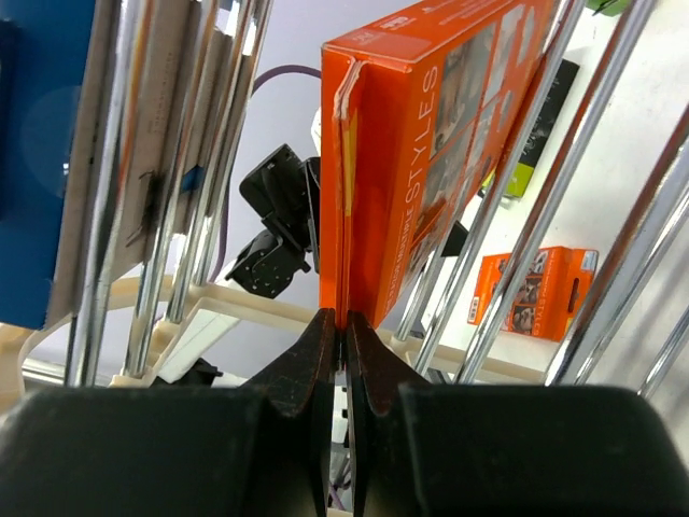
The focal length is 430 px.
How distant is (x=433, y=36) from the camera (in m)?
0.109

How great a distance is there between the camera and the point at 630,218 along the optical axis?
13.5 centimetres

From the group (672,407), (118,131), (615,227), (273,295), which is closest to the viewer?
(118,131)

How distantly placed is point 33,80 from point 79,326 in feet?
0.245

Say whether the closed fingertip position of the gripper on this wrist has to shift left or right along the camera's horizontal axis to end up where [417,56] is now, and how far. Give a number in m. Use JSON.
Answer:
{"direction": "right", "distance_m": 0.020}

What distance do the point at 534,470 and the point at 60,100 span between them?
0.130 meters

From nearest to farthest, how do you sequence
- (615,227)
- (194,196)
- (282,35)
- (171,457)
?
(171,457), (194,196), (615,227), (282,35)

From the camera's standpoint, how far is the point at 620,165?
16.45 inches

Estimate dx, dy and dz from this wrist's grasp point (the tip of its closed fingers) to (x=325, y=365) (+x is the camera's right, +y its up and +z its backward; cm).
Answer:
(-0.1, -0.5, 5.6)

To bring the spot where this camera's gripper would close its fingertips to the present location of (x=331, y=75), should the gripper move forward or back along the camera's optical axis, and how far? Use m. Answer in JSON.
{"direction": "back", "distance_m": 0.050}

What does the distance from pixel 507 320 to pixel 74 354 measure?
45.3cm

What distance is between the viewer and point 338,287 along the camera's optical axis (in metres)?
0.126

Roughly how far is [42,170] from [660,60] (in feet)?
1.675

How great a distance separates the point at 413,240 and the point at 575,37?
58.4 cm

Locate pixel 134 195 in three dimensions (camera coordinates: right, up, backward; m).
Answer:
(-0.074, 0.022, -0.149)

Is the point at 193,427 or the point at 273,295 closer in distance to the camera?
the point at 193,427

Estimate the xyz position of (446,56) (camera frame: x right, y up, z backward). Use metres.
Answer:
(0.026, 0.051, -0.107)

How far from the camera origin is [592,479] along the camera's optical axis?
29 mm

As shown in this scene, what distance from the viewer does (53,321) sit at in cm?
12.6

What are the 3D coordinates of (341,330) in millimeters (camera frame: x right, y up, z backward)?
(0, -22, -129)

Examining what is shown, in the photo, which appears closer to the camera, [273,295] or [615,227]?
[615,227]

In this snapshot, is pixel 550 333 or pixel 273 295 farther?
pixel 273 295

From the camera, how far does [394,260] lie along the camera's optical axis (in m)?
0.134

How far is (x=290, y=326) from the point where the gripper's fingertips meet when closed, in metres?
0.181

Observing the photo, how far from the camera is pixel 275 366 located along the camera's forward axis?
91 millimetres

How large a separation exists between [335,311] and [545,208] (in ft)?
0.371

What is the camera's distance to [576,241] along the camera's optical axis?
17.73 inches
